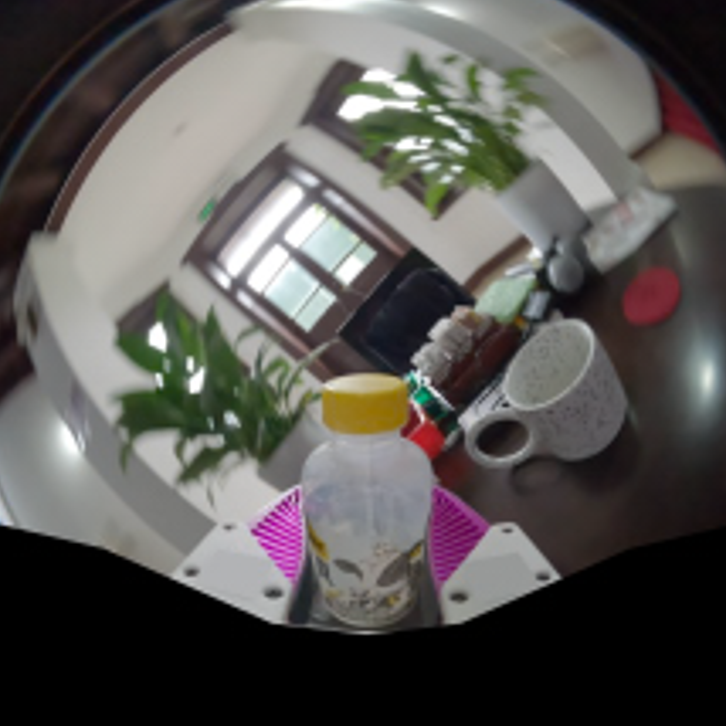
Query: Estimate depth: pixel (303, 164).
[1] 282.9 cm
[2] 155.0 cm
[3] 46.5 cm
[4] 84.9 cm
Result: 1
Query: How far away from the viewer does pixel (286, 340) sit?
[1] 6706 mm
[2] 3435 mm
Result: 2
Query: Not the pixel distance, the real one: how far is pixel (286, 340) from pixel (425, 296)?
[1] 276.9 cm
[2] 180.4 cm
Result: 1
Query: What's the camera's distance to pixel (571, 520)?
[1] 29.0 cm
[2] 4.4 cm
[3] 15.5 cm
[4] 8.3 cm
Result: 3
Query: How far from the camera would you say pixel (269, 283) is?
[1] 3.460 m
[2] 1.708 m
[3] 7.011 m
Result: 1
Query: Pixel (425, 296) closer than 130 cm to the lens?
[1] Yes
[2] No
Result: 1
